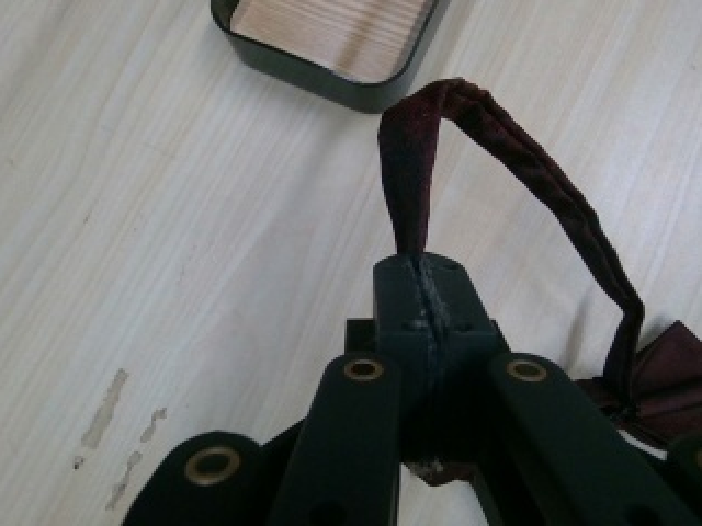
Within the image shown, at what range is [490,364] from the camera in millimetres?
77

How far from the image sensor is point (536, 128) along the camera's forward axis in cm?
23.1

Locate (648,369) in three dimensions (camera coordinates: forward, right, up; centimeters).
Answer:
(20.5, 13.2, -4.7)

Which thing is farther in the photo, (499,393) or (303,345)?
(303,345)

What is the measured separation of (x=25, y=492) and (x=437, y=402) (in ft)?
0.774

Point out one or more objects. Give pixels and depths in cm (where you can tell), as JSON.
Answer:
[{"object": "strap", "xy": [523, 165]}, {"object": "tray", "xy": [268, 55], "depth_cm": 22.4}, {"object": "bow", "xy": [692, 384], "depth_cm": 20.0}]

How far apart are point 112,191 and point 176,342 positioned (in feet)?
0.274

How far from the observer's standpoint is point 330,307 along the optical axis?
227 millimetres

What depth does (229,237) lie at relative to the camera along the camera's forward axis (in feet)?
0.774

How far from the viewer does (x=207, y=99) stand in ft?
0.810

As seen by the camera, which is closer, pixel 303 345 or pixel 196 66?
pixel 303 345

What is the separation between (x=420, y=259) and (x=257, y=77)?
0.167m

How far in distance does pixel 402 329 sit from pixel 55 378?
8.53 inches

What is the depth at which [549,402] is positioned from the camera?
0.217ft

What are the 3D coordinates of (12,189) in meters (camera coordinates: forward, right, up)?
(0.249, -0.172, 0.037)

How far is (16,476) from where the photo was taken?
0.229 metres

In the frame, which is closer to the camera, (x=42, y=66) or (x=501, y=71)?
(x=501, y=71)

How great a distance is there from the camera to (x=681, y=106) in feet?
0.742
